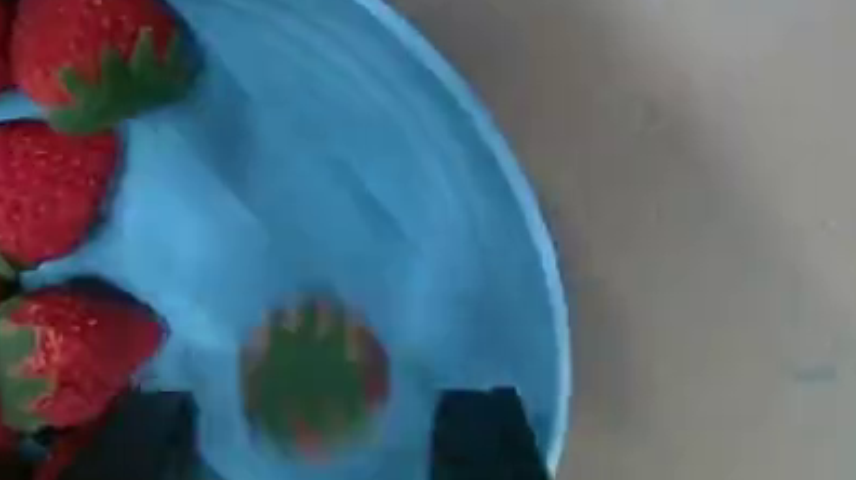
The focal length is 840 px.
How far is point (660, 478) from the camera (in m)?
0.201
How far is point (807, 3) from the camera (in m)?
0.166
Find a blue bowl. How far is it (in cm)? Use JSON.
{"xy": [333, 163], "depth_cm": 18.0}
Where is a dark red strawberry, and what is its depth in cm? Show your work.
Pixel: (102, 50)
Edges: (17, 15), (180, 96)
Size in pixels = sqrt((180 - 17)**2 + (96 - 15)**2) = 182 px
Actual size ~ 3.3 cm
Distance from the camera = focal length * actual size / size in pixels = 840 * 3.3 / 182 = 15.2 cm
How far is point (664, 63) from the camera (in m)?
0.172
